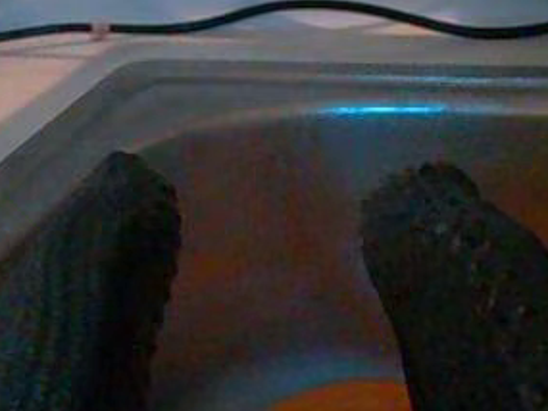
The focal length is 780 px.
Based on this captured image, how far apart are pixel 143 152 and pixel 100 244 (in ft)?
0.835

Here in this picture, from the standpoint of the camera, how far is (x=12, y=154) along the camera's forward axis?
0.321m

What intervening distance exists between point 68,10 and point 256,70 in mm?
148

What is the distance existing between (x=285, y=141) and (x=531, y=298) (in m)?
0.282

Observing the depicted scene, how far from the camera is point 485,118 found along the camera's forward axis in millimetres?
337

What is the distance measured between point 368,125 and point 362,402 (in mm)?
142

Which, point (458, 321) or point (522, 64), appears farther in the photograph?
point (522, 64)

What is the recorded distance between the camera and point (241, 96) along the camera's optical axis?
1.184 feet

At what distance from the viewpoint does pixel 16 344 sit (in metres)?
0.066

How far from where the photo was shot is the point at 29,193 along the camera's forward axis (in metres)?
0.291

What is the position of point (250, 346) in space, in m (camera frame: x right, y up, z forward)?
(-0.012, -0.069, 0.388)

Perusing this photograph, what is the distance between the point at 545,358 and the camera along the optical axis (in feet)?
0.224

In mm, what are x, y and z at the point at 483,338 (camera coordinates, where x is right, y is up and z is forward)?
(19, -12, 73)

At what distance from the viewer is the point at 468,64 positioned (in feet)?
1.221

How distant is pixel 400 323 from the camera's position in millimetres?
88

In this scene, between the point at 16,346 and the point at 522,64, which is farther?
the point at 522,64

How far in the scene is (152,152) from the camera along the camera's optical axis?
1.088 ft

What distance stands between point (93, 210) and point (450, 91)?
0.934ft

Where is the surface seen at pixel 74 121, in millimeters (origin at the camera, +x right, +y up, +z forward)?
(-92, 38, 347)

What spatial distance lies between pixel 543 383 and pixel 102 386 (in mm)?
37
